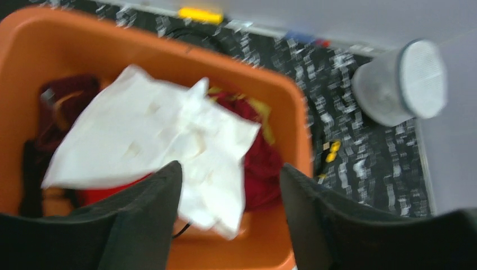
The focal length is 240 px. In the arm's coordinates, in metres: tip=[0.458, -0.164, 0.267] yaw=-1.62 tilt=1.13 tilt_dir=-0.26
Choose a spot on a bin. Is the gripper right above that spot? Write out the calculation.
Bin: pixel (58, 44)
Going straight down, the gripper lands at: (167, 180)
Offset right in the picture ≈ -0.147 m
Offset up in the picture ≈ 0.152 m
Picture right, in the arm's axes = (cos(yaw), sin(yaw)) = (cos(-1.62), sin(-1.62)) = (-0.049, -0.999)
Picture up, in the arm's axes = (-sin(yaw), cos(yaw)) = (0.999, -0.049)
Move = offset right × picture right + offset up × picture up = -0.147 × (-0.049, -0.999) + 0.152 × (0.999, -0.049) = (0.159, 0.139) m
New position = tip + move = (0.458, -0.164) + (0.159, 0.139) = (0.617, -0.025) m
Length of the move = √(0.159² + 0.139²) = 0.211 m
Lined up (within 0.02 m)? 0.211 ≥ 0.02, so no
